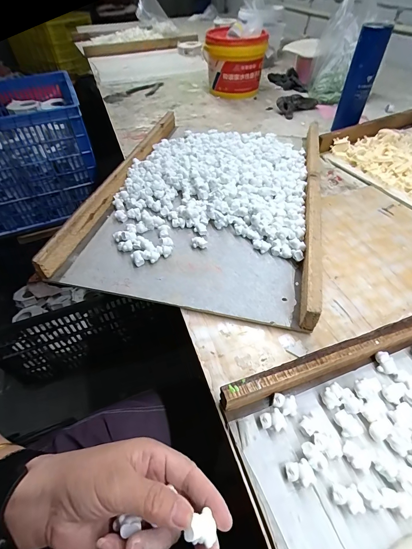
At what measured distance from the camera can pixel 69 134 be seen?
918 mm

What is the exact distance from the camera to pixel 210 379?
0.337 meters

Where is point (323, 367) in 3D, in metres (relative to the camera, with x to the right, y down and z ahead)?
(0.125, 0.099, 0.306)

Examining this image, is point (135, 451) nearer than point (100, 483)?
No

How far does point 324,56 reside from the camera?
0.927 metres

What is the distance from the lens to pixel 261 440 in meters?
0.291

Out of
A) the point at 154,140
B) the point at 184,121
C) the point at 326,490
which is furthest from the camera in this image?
the point at 184,121

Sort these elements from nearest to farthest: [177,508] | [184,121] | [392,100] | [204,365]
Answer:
[177,508] < [204,365] < [184,121] < [392,100]

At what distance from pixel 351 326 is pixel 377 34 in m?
0.669

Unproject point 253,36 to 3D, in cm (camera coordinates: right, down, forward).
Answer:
(14.5, -73.0, 87.1)

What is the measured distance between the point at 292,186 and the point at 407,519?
484 millimetres

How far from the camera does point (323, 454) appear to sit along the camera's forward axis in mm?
274

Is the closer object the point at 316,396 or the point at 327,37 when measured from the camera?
the point at 316,396

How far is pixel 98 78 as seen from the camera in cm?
104.0

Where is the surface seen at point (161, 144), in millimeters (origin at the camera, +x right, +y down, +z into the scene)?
(-105, -306, 669)

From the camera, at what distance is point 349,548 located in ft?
0.786

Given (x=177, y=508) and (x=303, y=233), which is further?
(x=303, y=233)

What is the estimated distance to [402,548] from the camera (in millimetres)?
233

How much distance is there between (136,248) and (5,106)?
983mm

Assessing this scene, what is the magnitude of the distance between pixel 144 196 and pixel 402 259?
18.01 inches

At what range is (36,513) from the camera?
0.204 m

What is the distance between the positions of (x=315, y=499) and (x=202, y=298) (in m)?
0.244

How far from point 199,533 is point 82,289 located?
1.135 meters
